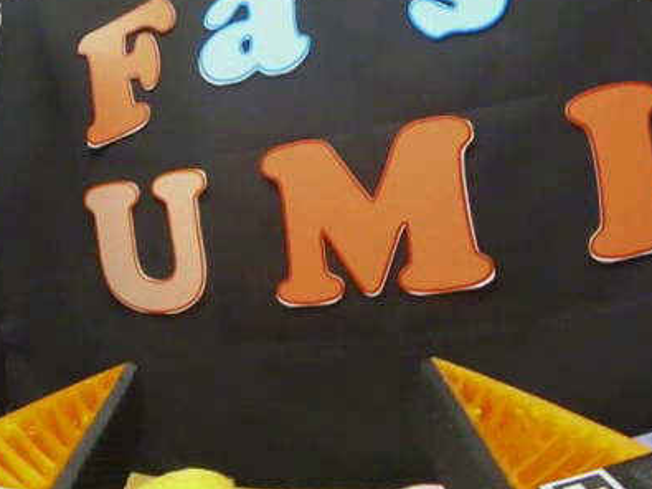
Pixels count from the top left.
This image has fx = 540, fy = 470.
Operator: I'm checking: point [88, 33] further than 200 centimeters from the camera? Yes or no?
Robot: no
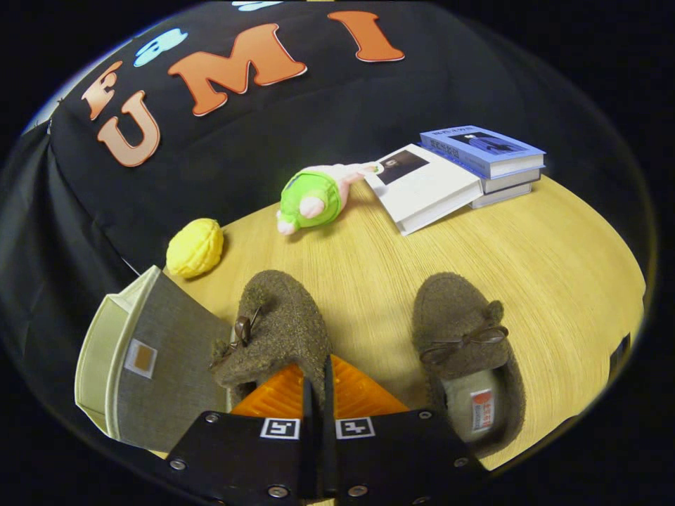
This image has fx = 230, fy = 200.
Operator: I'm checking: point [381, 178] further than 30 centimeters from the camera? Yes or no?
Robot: yes
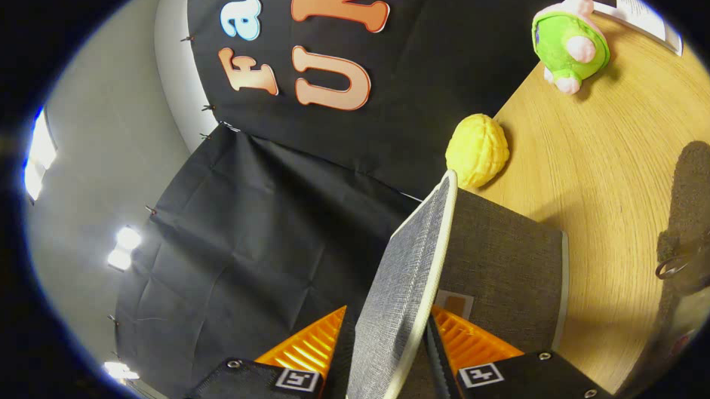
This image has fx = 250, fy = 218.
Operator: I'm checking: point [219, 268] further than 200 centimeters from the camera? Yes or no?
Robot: no
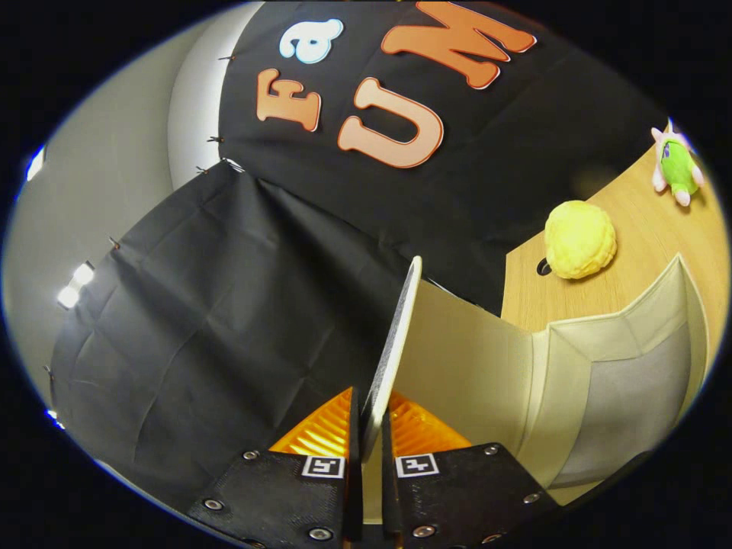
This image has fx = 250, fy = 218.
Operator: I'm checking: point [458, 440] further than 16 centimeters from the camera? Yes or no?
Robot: no
